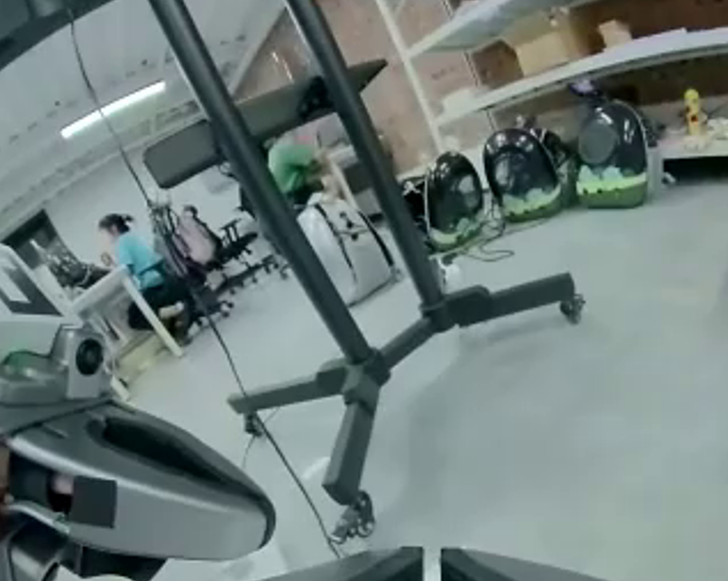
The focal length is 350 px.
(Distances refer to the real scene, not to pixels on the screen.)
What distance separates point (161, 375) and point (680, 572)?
270.0 centimetres

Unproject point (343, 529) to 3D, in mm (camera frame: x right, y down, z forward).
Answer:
(-40, 319, 406)

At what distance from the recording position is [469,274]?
121.0cm

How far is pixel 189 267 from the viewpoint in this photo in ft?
9.369

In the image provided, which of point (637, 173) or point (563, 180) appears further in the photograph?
point (563, 180)

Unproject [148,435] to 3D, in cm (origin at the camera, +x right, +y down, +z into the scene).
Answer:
(-11.0, 6.6, 15.5)

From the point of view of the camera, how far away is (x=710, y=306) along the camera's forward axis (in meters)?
0.488

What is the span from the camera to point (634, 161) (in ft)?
3.518

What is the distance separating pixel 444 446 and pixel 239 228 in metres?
4.245

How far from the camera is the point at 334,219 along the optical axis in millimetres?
1424

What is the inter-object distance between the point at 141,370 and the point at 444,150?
9.859 ft

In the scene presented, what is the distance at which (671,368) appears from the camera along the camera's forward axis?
1.370 feet

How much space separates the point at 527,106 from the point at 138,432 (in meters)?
2.524

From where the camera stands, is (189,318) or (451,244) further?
(189,318)

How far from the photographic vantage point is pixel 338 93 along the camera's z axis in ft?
1.997

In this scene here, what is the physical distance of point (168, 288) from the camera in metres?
2.740

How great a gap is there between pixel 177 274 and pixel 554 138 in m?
2.728

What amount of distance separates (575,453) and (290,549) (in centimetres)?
46.6

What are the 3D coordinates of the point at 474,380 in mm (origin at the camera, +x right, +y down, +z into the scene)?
(215, 173, 645)

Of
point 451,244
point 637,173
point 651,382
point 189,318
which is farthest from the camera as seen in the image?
point 189,318

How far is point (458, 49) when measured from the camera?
210.2 cm

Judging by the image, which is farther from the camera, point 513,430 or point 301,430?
point 301,430

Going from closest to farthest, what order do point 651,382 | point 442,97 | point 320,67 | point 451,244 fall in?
point 651,382
point 320,67
point 451,244
point 442,97
